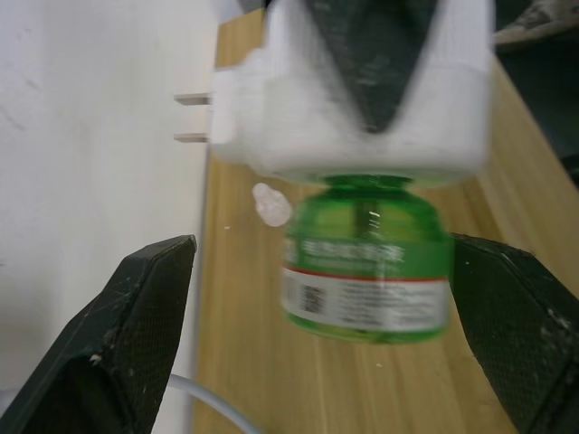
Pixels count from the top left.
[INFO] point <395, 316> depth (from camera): 76 millimetres
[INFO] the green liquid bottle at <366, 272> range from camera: 76 millimetres
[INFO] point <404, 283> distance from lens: 76 millimetres
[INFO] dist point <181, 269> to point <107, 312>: 26 millimetres
